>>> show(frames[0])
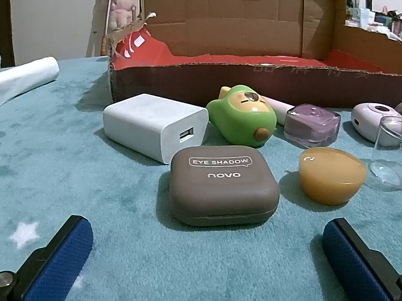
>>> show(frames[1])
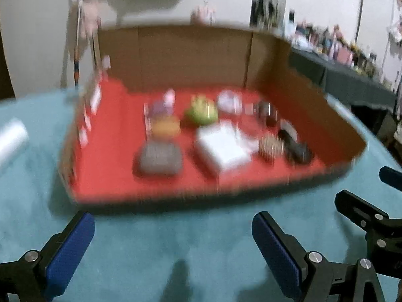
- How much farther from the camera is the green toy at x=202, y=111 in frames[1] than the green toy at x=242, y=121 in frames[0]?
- 9.5 centimetres
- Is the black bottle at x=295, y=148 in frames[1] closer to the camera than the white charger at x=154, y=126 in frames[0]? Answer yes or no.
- no
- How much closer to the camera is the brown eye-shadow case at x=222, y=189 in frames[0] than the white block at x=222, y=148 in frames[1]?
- 10.6 centimetres
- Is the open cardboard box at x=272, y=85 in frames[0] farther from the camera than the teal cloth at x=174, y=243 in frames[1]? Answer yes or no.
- yes
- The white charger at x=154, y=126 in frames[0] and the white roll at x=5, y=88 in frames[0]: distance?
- around 24.3 centimetres
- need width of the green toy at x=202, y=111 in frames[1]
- around 4.2 centimetres
